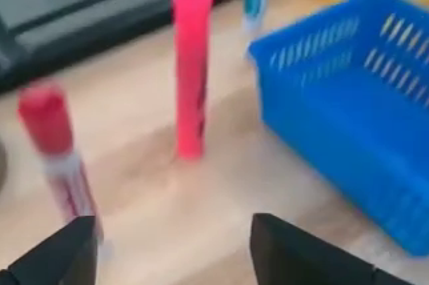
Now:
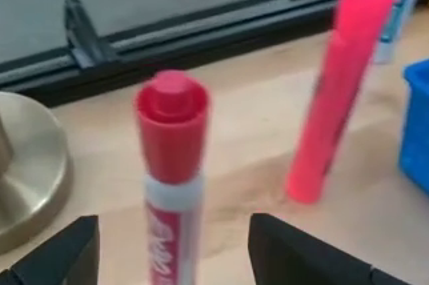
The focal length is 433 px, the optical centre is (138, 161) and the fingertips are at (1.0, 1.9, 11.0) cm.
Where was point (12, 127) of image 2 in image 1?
out of view
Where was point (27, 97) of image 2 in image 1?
out of view
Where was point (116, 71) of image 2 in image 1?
[34, 65]
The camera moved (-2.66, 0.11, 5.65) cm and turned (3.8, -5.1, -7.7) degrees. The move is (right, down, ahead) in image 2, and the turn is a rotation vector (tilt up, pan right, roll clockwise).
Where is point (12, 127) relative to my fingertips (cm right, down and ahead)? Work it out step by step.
In image 1: out of view, so can't triangulate
Depth by eye ≈ 23.3 cm
Right of the camera = (x - centre x) × depth / focal length = (12 - 138) × 23.3 / 433 = -6.8 cm
Down from the camera = (y - centre y) × depth / focal length = (127 - 161) × 23.3 / 433 = -1.8 cm
Offset = (right, down, depth) - fingertips = (-6.8, -1.8, 23.3) - (1.0, 1.9, 11.0) = (-7.8, -3.7, 12.3) cm
If I closed now, would that point be between the fingertips? no
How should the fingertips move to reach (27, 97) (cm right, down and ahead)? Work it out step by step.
In image 1: out of view, so can't triangulate
Depth by eye ≈ 24.5 cm
Right of the camera = (x - centre x) × depth / focal length = (27 - 138) × 24.5 / 433 = -6.3 cm
Down from the camera = (y - centre y) × depth / focal length = (97 - 161) × 24.5 / 433 = -3.6 cm
Offset = (right, down, depth) - fingertips = (-6.3, -3.6, 24.5) - (1.0, 1.9, 11.0) = (-7.3, -5.5, 13.5) cm
If I closed now, would that point be between the fingertips? no
